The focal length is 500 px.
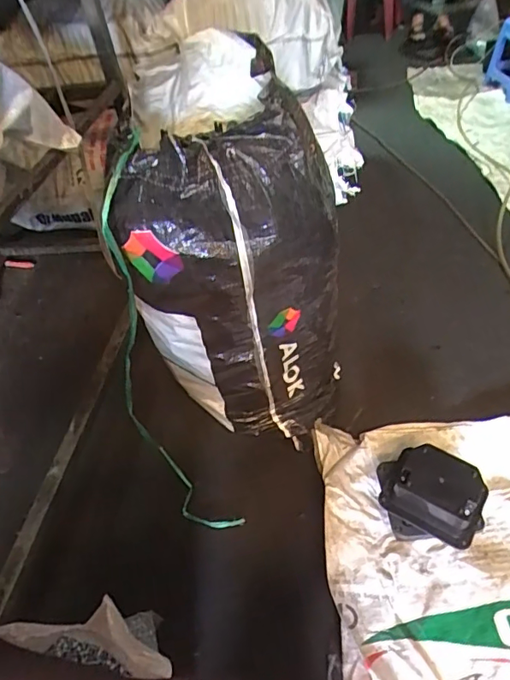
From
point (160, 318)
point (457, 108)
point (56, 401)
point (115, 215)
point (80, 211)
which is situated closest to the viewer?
point (115, 215)

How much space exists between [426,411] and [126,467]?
61.0 centimetres

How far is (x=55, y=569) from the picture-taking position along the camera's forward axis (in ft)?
2.88

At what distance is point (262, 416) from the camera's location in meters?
0.91

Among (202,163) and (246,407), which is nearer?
(202,163)

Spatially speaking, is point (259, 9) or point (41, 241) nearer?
point (259, 9)

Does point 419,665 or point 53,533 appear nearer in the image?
point 419,665

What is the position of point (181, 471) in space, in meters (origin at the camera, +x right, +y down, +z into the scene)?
(-0.136, 0.244, 0.928)

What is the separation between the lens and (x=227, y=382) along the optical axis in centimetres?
83.9

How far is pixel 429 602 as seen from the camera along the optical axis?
0.75m

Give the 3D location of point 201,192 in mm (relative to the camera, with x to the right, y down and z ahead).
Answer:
(-63, -174, 591)

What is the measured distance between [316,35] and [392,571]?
1330 mm

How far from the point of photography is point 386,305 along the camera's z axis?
120.1 centimetres

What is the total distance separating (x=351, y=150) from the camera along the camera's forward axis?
1484 millimetres

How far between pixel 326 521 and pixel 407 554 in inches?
5.54

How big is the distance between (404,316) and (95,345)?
0.74 meters

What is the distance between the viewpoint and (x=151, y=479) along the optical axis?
0.93 meters

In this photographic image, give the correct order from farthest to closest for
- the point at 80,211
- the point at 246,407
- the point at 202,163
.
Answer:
the point at 80,211, the point at 246,407, the point at 202,163

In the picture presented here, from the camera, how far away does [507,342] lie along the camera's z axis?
1.13 metres

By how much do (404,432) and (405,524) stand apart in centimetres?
22.0

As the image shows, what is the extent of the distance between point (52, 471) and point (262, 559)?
1.280 feet

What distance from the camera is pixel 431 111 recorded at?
226.0cm

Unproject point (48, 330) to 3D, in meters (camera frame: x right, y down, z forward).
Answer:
(-0.544, -0.026, 1.315)
